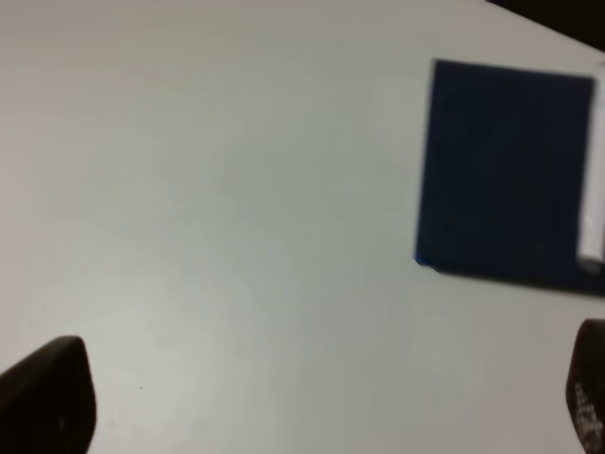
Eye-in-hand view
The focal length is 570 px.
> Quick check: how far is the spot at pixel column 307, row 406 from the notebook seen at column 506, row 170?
20.7 cm.
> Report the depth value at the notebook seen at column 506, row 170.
39.8 cm.
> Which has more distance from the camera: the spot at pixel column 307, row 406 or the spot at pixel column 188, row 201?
The spot at pixel column 188, row 201.
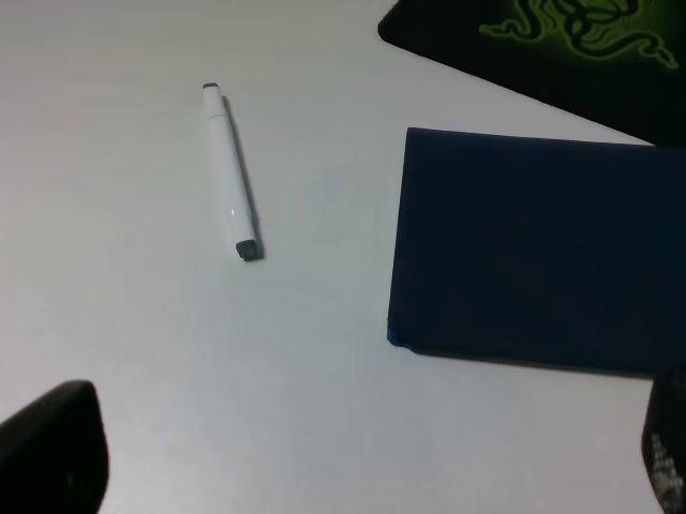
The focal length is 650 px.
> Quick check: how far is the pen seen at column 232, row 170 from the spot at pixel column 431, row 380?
18.8 cm.
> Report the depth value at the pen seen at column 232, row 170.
42.9 cm.
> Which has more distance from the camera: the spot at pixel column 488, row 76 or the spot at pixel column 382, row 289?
The spot at pixel column 488, row 76.
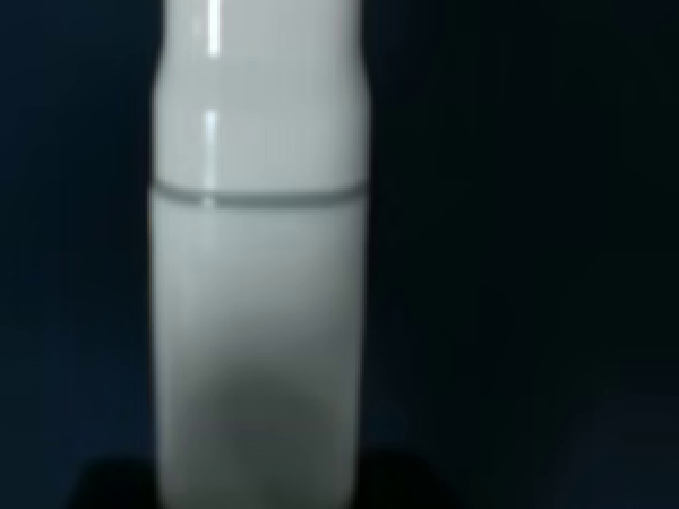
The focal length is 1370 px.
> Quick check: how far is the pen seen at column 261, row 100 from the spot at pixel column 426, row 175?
8.3 cm.
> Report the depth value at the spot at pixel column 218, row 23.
9.7 cm.
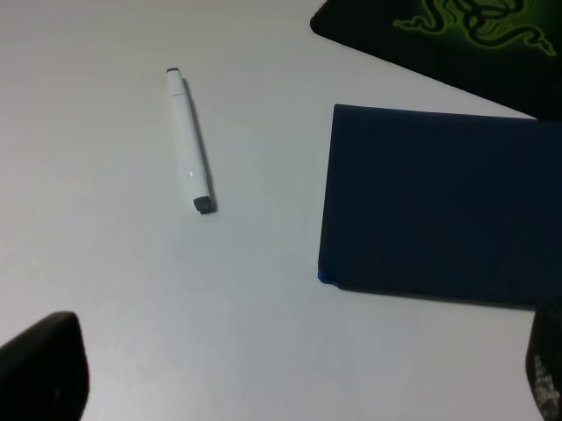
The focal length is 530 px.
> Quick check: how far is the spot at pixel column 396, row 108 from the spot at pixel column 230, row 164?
14.9 cm.
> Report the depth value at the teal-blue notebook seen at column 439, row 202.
39.8 cm.
